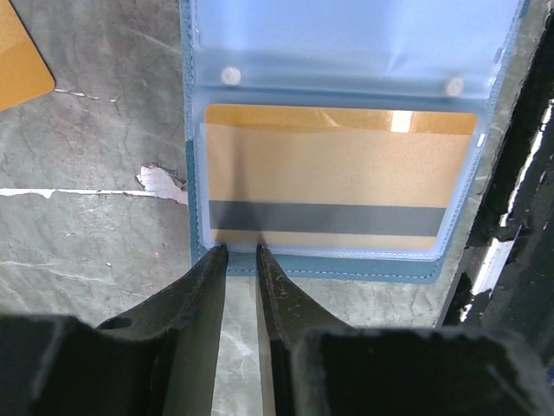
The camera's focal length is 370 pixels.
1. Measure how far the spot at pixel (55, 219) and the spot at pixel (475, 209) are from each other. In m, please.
Straight line: 0.168 meters.
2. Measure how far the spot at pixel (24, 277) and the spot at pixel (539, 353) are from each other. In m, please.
Straight line: 0.252 meters.
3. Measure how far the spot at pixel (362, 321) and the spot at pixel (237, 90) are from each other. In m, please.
Straight line: 0.123 meters.
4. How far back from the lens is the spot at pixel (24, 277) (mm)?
It's roughly 151 millimeters from the lens.
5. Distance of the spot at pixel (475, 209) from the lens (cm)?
15.7 centimeters from the camera.
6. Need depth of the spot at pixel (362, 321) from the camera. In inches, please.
Somewhere near 7.1 inches.
